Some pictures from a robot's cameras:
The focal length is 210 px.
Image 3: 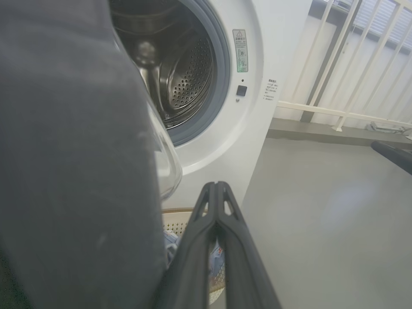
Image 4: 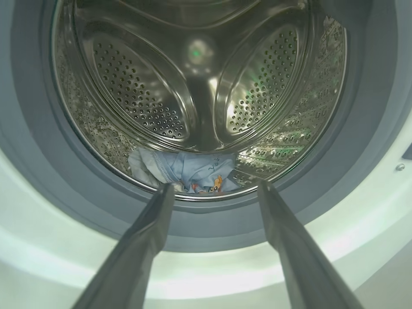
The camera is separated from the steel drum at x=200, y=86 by 470 mm.
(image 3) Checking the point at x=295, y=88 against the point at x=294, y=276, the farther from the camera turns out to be the point at x=295, y=88.
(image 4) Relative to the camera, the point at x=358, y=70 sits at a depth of 174 mm.
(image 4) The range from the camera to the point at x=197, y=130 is 530 mm.
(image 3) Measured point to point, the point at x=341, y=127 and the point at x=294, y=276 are 1342 mm apart.
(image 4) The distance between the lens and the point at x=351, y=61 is 177 mm.
